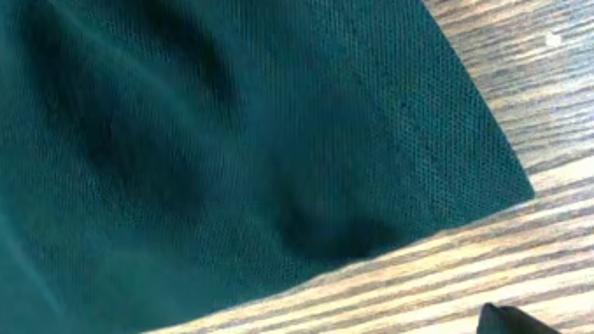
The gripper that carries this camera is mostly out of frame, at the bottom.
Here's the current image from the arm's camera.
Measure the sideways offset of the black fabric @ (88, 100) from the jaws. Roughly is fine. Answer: Left by 4 centimeters.
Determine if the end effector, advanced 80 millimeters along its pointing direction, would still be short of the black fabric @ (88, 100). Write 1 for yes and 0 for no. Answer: 0
